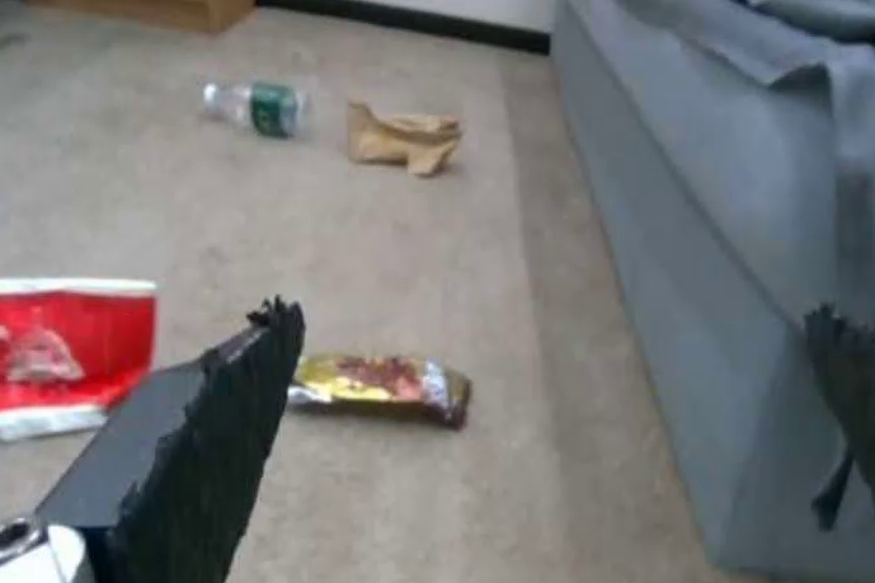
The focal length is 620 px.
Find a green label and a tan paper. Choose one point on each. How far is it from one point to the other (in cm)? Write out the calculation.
Green label: pixel (274, 104), depth ≈ 99.5 cm
Tan paper: pixel (418, 142), depth ≈ 100.3 cm
Offset in the image plane ≈ 23.5 cm
Depth offset = 100.3 - 99.5 = 0.8 cm
Distance = √(offset in the image plane² + depth offset²) = √(23.5² + 0.8²) = 23.5 cm
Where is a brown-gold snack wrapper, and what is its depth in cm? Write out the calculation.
Pixel: (405, 386)
Edge pixels: (377, 411), (384, 356)
Size in the image = √((384 - 377)² + (411 - 356)²) = 55 px
Actual size ≈ 4.8 cm
Depth = focal length · actual size / size in the image = 620 · 4.8 / 55 = 54.1 cm
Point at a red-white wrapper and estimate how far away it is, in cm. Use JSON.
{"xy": [37, 355], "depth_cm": 48.7}
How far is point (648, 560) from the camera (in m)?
0.497
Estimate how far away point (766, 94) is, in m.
0.424
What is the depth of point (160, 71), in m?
1.177
